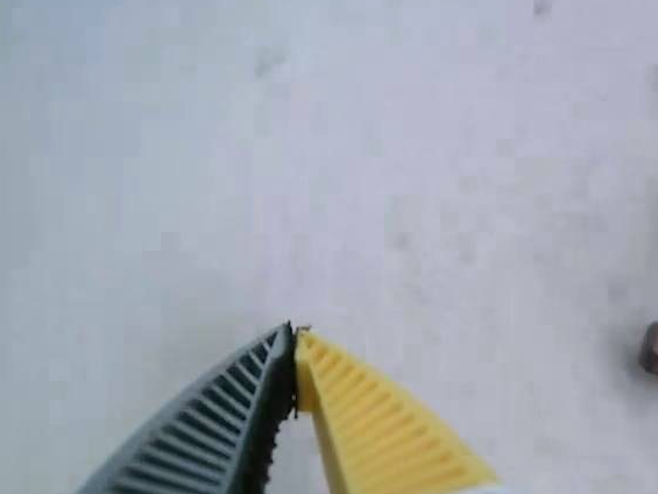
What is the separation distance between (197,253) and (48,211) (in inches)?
4.50

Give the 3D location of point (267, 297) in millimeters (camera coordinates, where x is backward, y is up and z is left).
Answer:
(-214, -21, 25)

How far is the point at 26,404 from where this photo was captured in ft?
0.771

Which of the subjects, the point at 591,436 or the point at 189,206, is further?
the point at 189,206

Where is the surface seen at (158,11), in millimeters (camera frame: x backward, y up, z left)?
(-359, 160, 115)

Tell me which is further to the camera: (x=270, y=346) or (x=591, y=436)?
(x=591, y=436)

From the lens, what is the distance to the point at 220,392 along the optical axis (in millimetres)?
102

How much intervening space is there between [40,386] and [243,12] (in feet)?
0.774

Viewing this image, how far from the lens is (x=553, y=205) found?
19.0cm

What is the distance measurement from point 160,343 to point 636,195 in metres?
0.191

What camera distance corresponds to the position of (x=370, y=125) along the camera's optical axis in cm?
24.0

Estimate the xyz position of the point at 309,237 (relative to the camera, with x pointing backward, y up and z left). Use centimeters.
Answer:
(-22.1, 0.4, 0.8)

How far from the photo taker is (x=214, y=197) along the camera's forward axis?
0.253m

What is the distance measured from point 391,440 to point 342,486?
12mm

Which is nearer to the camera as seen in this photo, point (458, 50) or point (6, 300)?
point (458, 50)

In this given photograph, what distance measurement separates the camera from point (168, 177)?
0.893 feet

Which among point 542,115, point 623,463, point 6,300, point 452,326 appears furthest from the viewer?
point 6,300

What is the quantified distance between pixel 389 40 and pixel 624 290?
0.165 m

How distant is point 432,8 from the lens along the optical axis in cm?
26.6

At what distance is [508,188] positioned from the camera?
0.199 meters

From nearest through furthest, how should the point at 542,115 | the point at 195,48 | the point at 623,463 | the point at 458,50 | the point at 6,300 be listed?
1. the point at 623,463
2. the point at 542,115
3. the point at 458,50
4. the point at 6,300
5. the point at 195,48

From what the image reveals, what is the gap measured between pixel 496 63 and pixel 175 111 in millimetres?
173

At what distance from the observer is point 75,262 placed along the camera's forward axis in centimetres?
26.7
